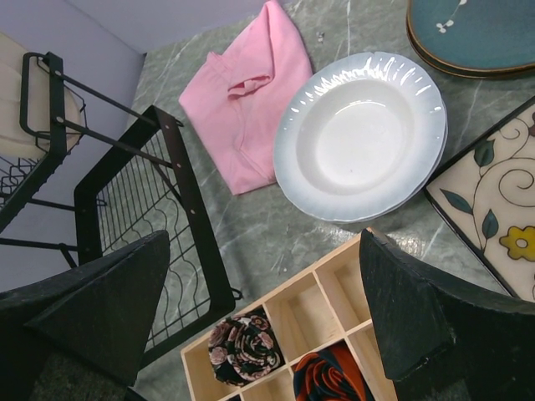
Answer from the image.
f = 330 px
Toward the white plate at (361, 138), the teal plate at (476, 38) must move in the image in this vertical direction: down.
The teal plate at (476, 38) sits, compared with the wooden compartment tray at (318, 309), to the right in the photo.
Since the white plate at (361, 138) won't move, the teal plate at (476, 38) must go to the left in the image to meet it.
